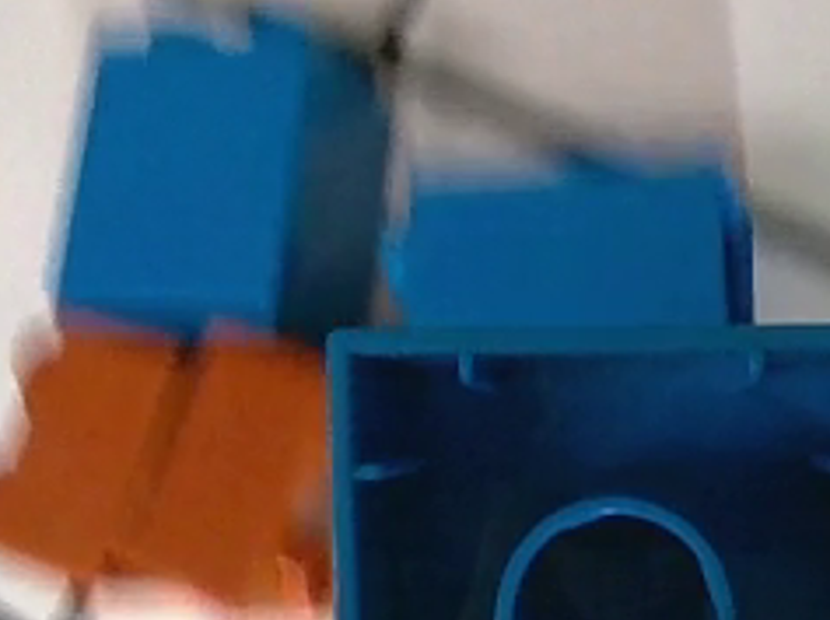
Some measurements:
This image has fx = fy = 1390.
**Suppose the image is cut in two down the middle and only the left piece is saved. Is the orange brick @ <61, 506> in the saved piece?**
Yes.

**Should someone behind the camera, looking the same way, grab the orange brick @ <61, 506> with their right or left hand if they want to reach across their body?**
Right.

